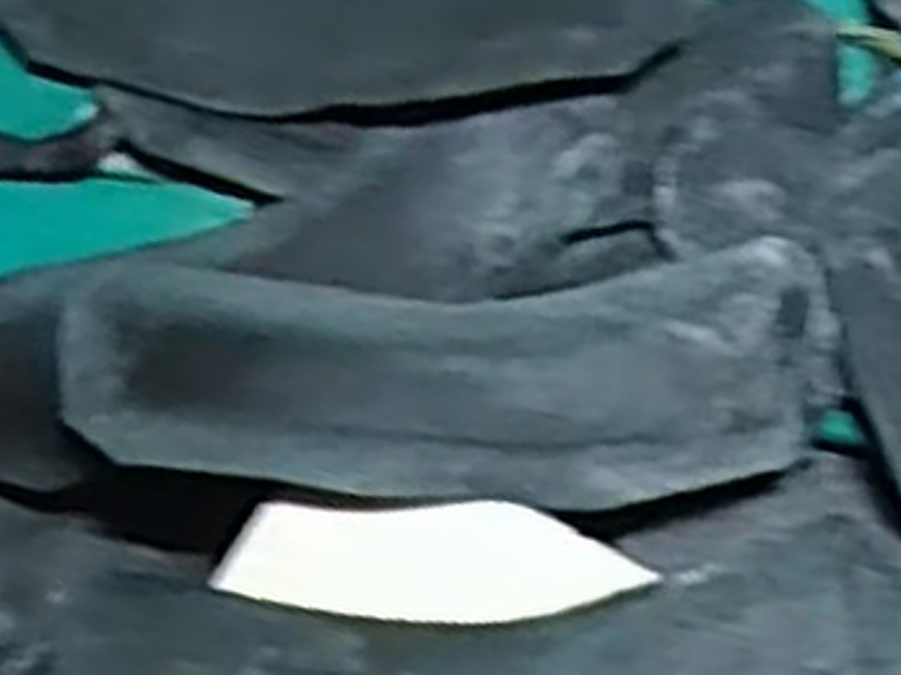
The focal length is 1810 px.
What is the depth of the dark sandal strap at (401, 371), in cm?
34.3
